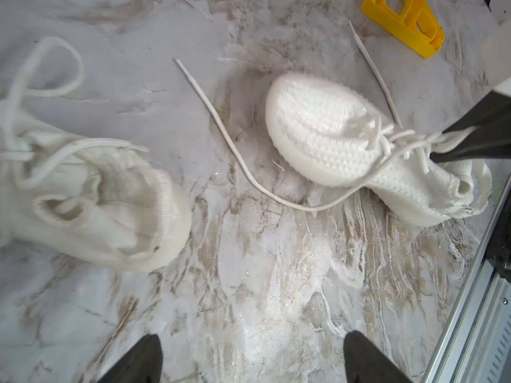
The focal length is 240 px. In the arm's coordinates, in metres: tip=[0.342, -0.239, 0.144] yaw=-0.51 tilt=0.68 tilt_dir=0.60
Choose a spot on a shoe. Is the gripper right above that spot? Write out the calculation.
Shoe: at (334, 138)
Where the gripper would land: (204, 288)
Gap right in the image ≈ 0.100 m
Gap up in the image ≈ 0.122 m
Image right, in the arm's axes = (cos(yaw), sin(yaw)) = (cos(-0.51), sin(-0.51)) = (0.873, -0.488)
Image up, in the arm's axes = (-sin(yaw), cos(yaw)) = (0.488, 0.873)
Move = gap right × image right + gap up × image up = 0.100 × (0.873, -0.488) + 0.122 × (0.488, 0.873) = (0.147, 0.058) m
New position = tip + move = (0.342, -0.239) + (0.147, 0.058) = (0.489, -0.181) m
Distance to move = √(0.147² + 0.058²) = 0.158 m
Lined up (within 0.02 m)? 0.158 ≥ 0.02, so no
